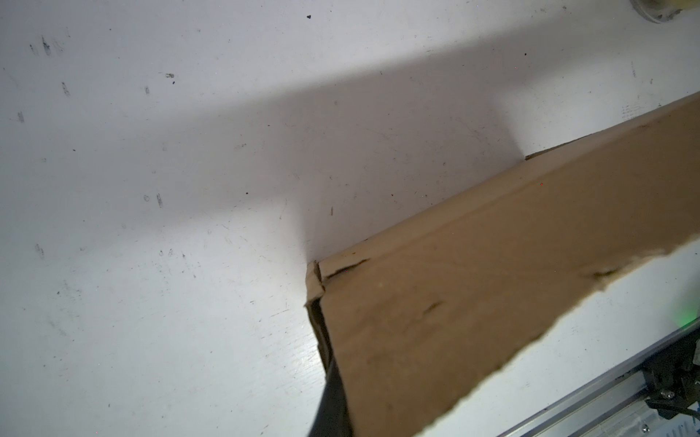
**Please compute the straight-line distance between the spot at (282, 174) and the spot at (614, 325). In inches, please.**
17.6 in

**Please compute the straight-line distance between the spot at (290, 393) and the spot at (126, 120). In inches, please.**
11.2 in

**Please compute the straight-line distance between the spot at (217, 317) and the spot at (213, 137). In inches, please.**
6.3 in

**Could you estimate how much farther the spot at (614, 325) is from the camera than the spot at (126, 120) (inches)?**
3.6 in

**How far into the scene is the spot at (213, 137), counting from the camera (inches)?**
9.3 in

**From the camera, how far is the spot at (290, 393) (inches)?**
9.5 in

